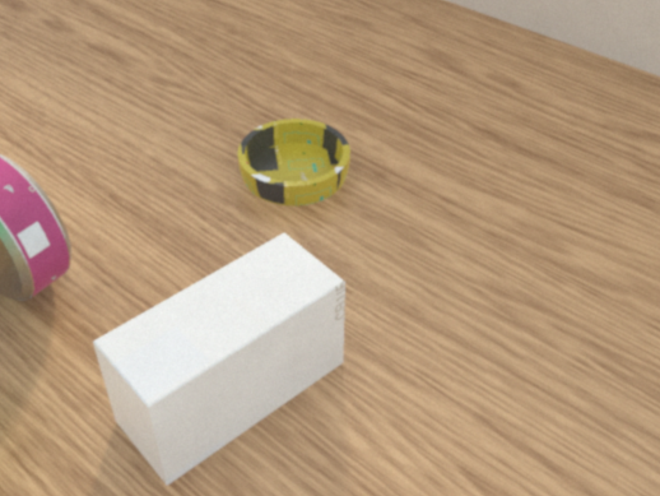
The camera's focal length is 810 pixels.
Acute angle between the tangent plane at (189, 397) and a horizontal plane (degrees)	90°
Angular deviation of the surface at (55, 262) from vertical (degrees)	9°
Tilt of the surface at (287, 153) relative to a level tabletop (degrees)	0°
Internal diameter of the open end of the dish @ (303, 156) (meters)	0.07 m
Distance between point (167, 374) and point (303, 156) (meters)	0.26 m
